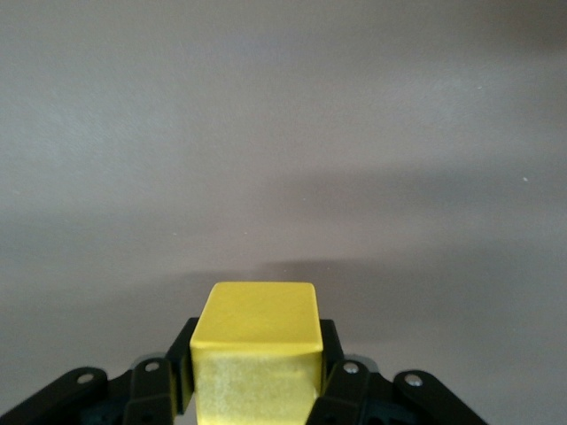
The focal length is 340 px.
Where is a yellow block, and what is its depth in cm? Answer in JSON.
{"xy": [257, 343], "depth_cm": 12.2}
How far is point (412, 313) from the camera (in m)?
0.233
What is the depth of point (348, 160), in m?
0.215
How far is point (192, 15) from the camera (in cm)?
19.8
